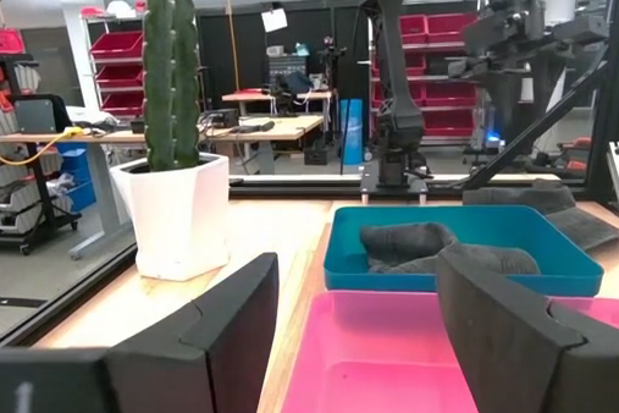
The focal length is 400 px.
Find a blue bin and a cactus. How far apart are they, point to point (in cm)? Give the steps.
Blue bin: at (509, 226), depth ≈ 52.2 cm
Cactus: at (170, 60), depth ≈ 45.8 cm
Difference across the image ≈ 46.9 cm
Depth difference = 52.2 − 45.8 = 6.4 cm
Total distance = √(difference across the image² + depth difference²) = √(46.9² + 6.4²) = 47.3 cm
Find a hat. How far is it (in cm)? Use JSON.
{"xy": [587, 230], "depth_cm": 55.2}
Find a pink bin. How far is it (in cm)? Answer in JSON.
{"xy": [376, 367], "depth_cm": 35.0}
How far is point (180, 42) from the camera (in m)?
0.464
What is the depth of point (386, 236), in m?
0.503
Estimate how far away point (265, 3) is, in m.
3.731
